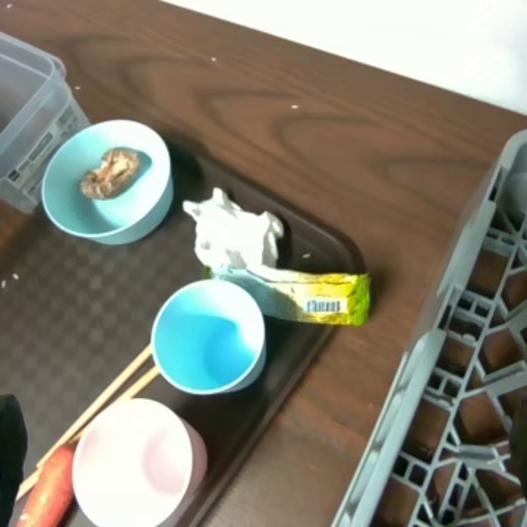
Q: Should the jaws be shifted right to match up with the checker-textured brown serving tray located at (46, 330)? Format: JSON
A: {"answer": false}
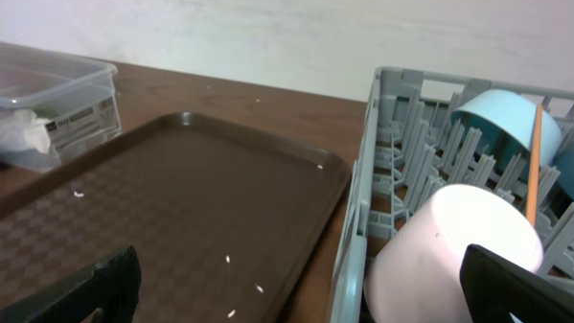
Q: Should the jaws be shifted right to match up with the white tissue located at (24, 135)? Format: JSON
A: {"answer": false}
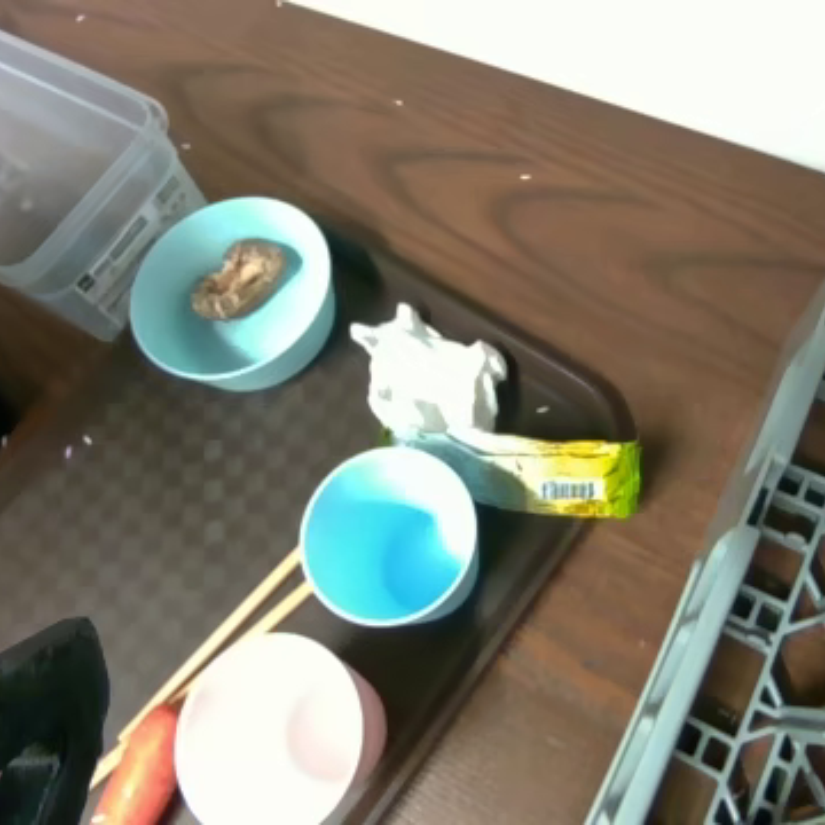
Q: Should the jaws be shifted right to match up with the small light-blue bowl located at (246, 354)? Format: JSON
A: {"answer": false}
